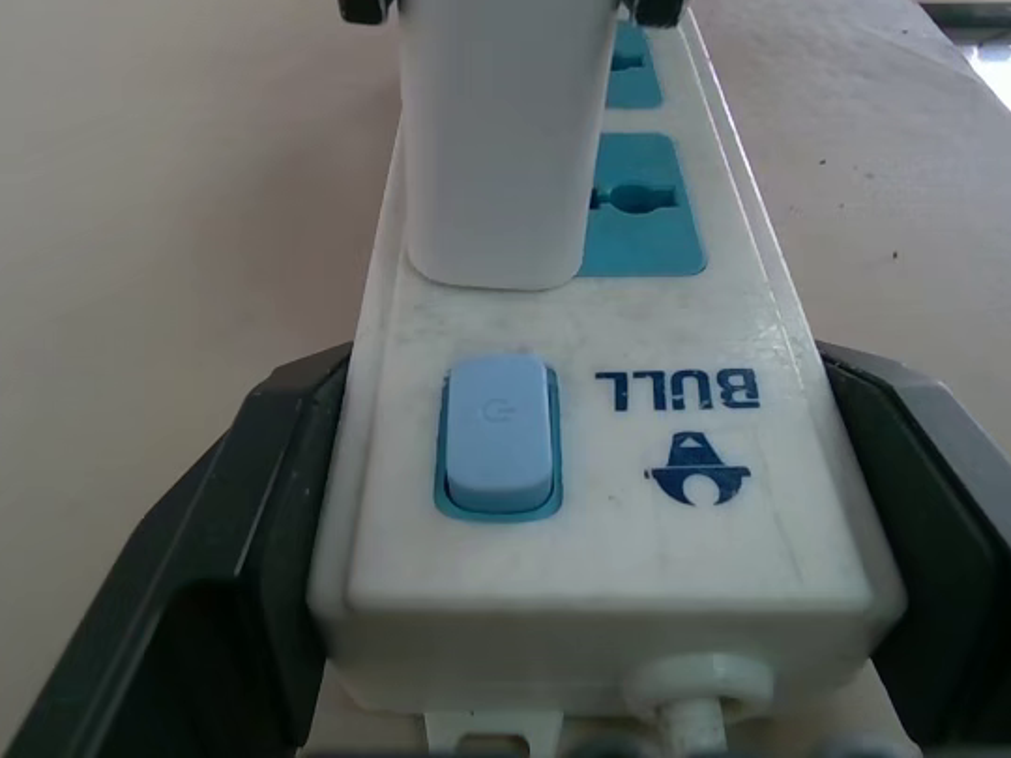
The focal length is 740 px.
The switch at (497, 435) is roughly 13 millimetres across.
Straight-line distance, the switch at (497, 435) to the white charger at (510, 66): 39 millimetres.
